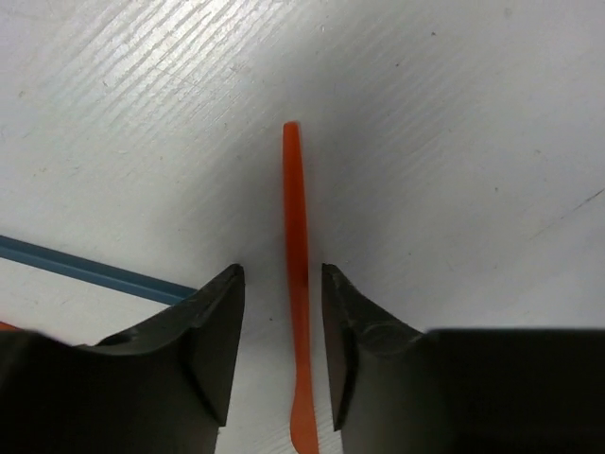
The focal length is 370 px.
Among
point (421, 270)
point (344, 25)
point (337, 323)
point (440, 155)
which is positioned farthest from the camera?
point (421, 270)

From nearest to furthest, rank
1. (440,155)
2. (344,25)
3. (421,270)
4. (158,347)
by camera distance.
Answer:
(158,347)
(344,25)
(440,155)
(421,270)

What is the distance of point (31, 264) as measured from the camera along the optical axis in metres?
0.140

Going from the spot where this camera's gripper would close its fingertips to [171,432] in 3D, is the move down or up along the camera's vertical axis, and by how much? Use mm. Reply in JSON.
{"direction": "down", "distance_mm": 22}

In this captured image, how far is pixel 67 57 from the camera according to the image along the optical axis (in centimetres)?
11.4

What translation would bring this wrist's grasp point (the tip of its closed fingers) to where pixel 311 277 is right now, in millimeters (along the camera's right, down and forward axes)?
(12, 3, 5)

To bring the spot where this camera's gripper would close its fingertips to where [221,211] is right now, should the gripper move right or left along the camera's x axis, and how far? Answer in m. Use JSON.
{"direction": "left", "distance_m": 0.022}

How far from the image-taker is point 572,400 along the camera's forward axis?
0.030 m

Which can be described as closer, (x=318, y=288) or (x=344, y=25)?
(x=344, y=25)

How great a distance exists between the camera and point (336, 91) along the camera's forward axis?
12.3cm

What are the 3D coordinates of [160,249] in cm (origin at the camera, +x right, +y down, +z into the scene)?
(-5.3, 0.7, 14.4)

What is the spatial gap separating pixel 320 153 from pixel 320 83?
23 mm

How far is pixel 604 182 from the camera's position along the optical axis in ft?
0.470

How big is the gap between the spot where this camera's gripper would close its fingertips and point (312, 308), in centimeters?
2.5

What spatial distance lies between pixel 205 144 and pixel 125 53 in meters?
0.036

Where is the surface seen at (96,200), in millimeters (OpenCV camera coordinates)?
(-72, -11, 134)

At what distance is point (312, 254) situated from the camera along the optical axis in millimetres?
150

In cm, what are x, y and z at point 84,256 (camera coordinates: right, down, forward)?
(-8.2, 1.0, 14.4)

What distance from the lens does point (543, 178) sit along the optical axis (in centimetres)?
14.1

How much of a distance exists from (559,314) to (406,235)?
0.295 feet

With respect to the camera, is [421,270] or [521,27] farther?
[421,270]

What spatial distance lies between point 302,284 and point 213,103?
7.8 centimetres

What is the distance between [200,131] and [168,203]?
30 millimetres

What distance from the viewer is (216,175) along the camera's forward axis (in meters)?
0.133

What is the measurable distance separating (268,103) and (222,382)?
0.291 feet

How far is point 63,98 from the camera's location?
0.119 m

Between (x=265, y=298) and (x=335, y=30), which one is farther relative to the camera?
(x=265, y=298)
